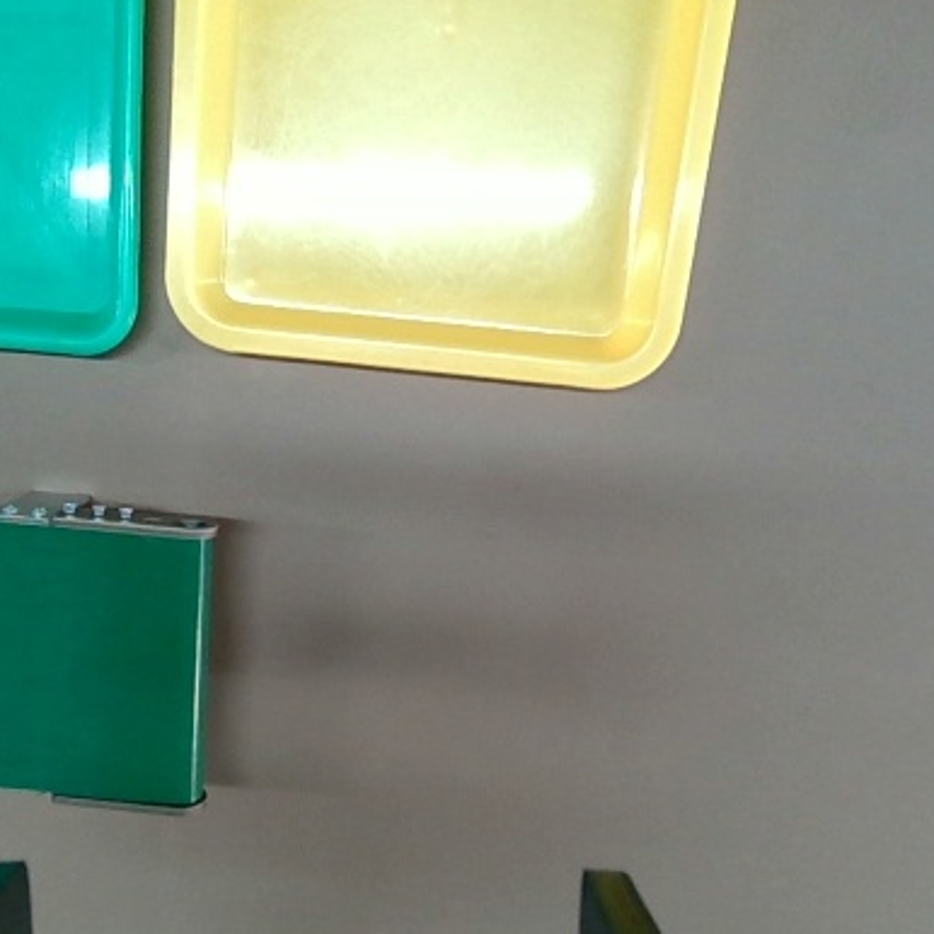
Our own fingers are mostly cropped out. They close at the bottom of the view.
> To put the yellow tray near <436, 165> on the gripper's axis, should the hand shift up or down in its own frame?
up
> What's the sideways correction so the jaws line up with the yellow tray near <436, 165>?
4.6 cm right
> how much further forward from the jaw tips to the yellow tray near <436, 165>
35.2 cm
